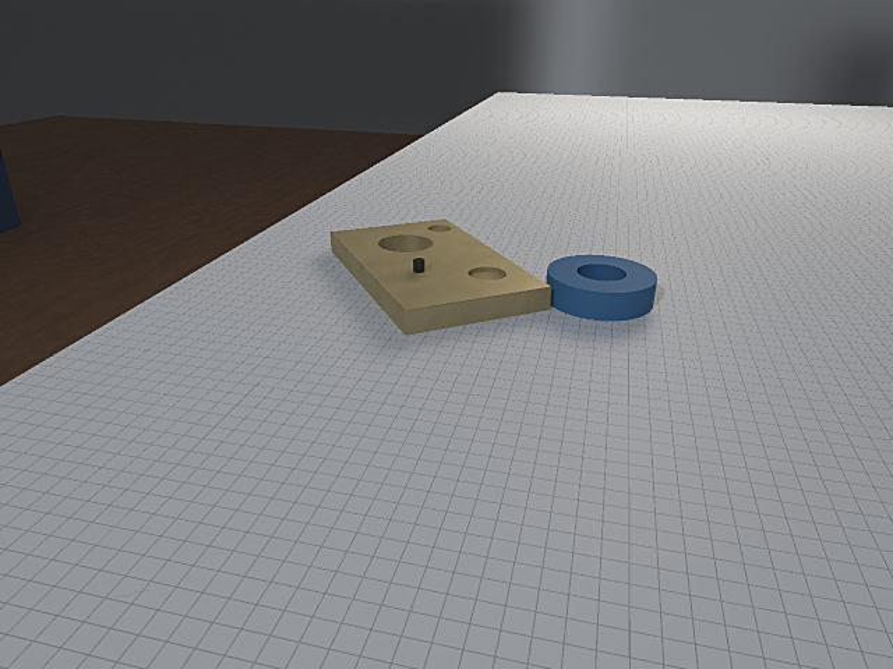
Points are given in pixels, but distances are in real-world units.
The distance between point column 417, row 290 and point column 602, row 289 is 11 centimetres.
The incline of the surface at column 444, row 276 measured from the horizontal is 0 degrees.
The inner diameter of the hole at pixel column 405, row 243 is 4 centimetres.
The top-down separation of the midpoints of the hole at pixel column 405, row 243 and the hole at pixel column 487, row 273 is 8 centimetres.
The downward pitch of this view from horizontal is 26 degrees.
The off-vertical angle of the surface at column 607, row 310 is 0 degrees.
